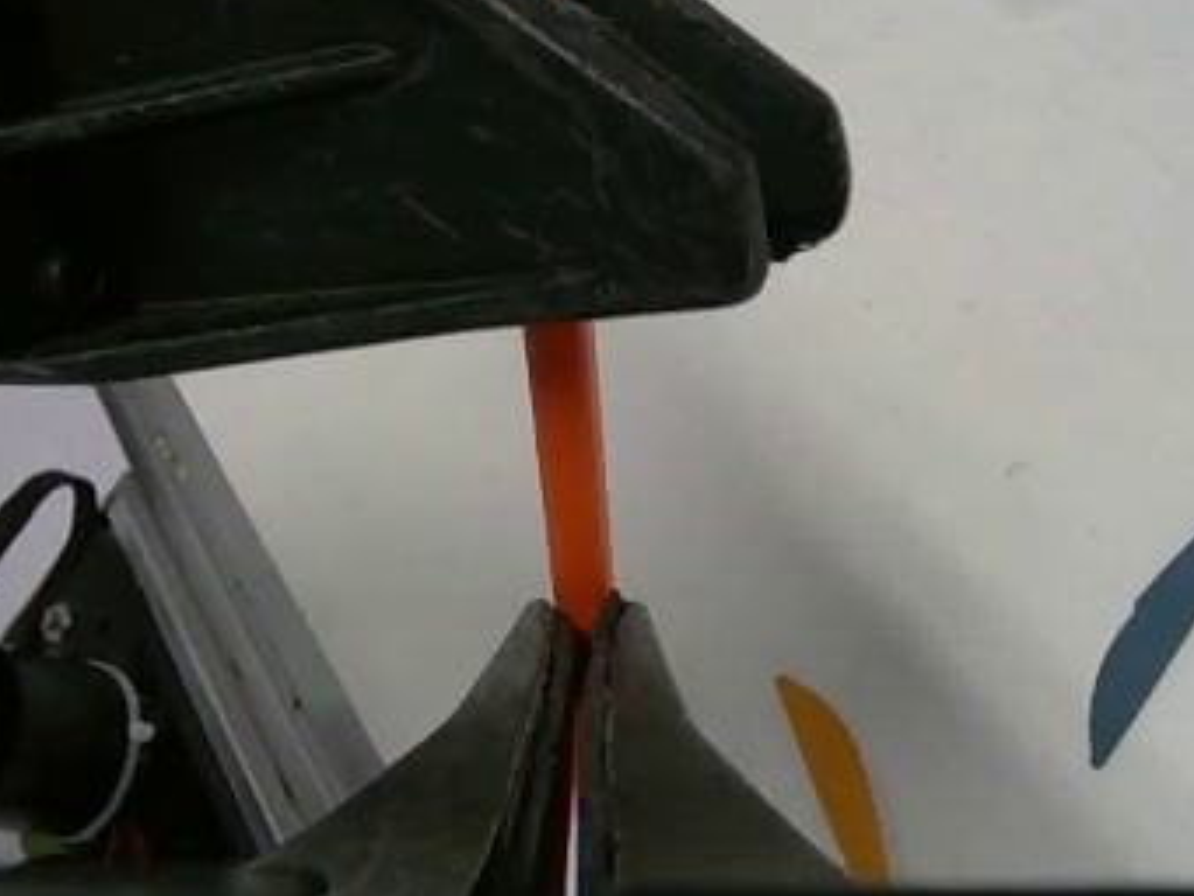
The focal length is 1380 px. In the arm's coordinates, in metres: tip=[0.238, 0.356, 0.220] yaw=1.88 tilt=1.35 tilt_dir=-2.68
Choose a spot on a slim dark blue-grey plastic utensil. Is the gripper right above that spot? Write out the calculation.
Slim dark blue-grey plastic utensil: at (1174, 603)
Where the gripper would land: (1140, 866)
Error right in the picture ≈ 0.016 m
Error up in the picture ≈ 0.057 m
Picture right, in the arm's axes = (cos(yaw), sin(yaw)) = (cos(1.88), sin(1.88)) = (-0.304, 0.953)
Picture up, in the arm's axes = (-sin(yaw), cos(yaw)) = (-0.953, -0.304)
Move = error right * picture right + error up * picture up = 0.016 * (-0.304, 0.953) + 0.057 * (-0.953, -0.304) = (-0.059, -0.002) m
Goal = tip + move = (0.238, 0.356) + (-0.059, -0.002) = (0.179, 0.354) m
Distance to move = sqrt((-0.059)^2 + (-0.002)^2) = 0.059 m
Lined up (within 0.02 m)? 0.059 >= 0.02, so no
